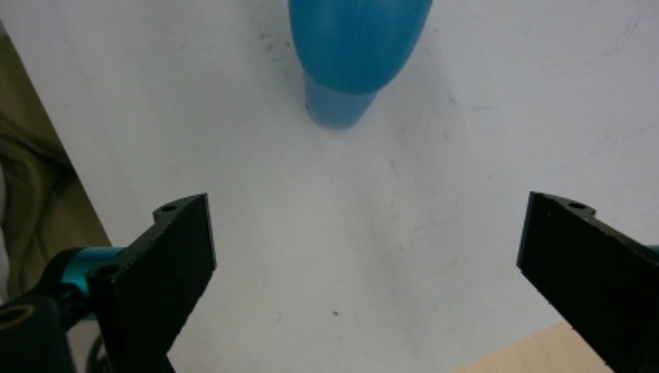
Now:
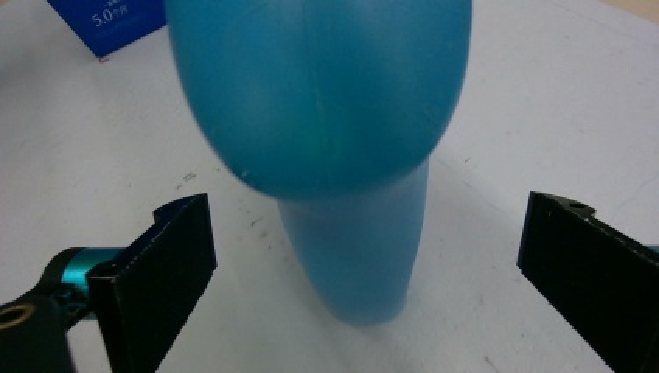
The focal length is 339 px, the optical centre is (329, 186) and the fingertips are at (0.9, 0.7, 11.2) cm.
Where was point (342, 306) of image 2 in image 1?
[318, 114]
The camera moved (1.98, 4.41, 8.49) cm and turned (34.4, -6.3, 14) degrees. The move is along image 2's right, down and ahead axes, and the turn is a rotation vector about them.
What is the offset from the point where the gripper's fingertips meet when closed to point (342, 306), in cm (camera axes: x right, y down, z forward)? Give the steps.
In image 1: (318, 114)
Lens distortion: small
With the camera's turn undone = (318, 114) rotated by (-34.4, 6.3, -14) degrees = (365, 324)
Parallax in x = 365 - 342 = 23 px
Pixels from centre = 365 - 329 = 36 px
Depth = (focal length * move right - pixels from centre * move ahead) / parallax = (339 * 1.98 - 36 * 8.49) / 23 = (671.22 - 305.64) / 23 = 365.58 / 23 = 15.9 cm
Right of the camera = (x - centre x) * depth / focal length = (342 - 329) * 15.9 / 339 = 0.6 cm
Down from the camera = (y - centre y) * depth / focal length = (306 - 186) * 15.9 / 339 = 5.6 cm
Offset = (right, down, depth) - fingertips = (0.6, 5.6, 15.9) - (0.9, 0.7, 11.2) = (-0.3, 4.9, 4.7) cm
Between the fingers? no
